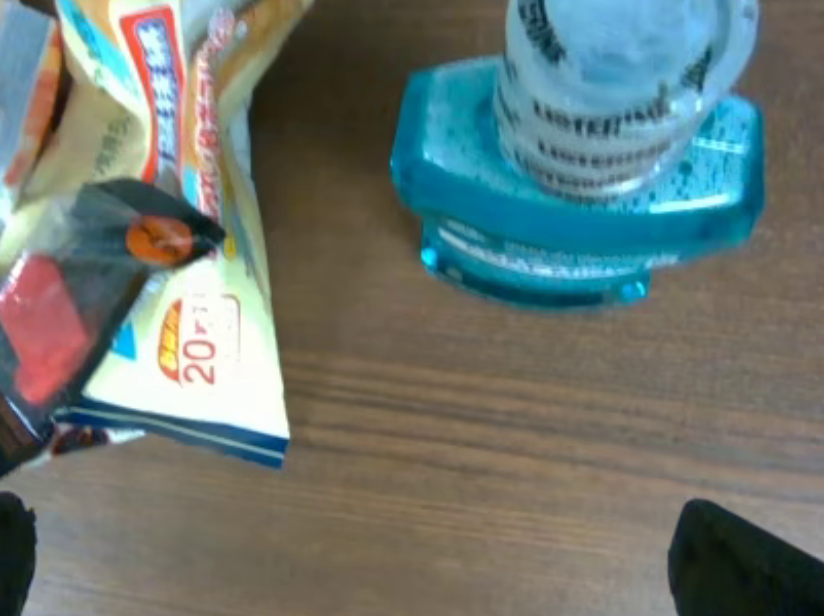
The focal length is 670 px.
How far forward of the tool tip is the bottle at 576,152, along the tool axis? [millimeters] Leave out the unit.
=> 22
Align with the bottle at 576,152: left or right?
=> right
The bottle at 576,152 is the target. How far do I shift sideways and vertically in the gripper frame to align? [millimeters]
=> 32 right, 49 up
